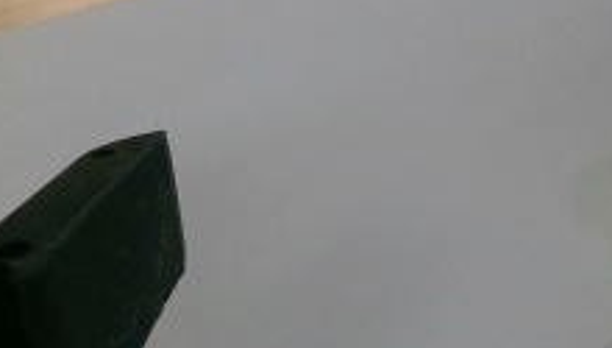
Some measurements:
Which of the spot at pixel 329,96 and the spot at pixel 574,288 is at the front, depth-wise?
[A] the spot at pixel 329,96
[B] the spot at pixel 574,288
Answer: [B]
Determine the additional camera distance of the spot at pixel 340,290 over the spot at pixel 146,279.
[A] 11.0 inches
[B] 6.1 inches
[C] 1.8 inches
[D] 3.3 inches
Answer: [B]
Depth of the spot at pixel 162,79 from the viewer?
[A] 42.3 inches
[B] 12.5 inches
[C] 28.2 inches
[D] 18.8 inches
Answer: [B]
How far does the spot at pixel 132,171 lie from the point of view of this shot?
[A] 7.3 inches
[B] 3.5 inches
Answer: [B]
distance camera the spot at pixel 276,171
[A] 11.1 inches
[B] 20.3 inches
Answer: [A]
how far between the spot at pixel 132,171 and the spot at pixel 162,79
[A] 9.4 inches
[B] 14.6 inches
[C] 22.6 inches
Answer: [A]
The spot at pixel 146,279 from the spot at pixel 276,171, distance?
[A] 26.4 inches
[B] 17.4 inches
[C] 11.5 inches
[D] 7.6 inches
Answer: [D]
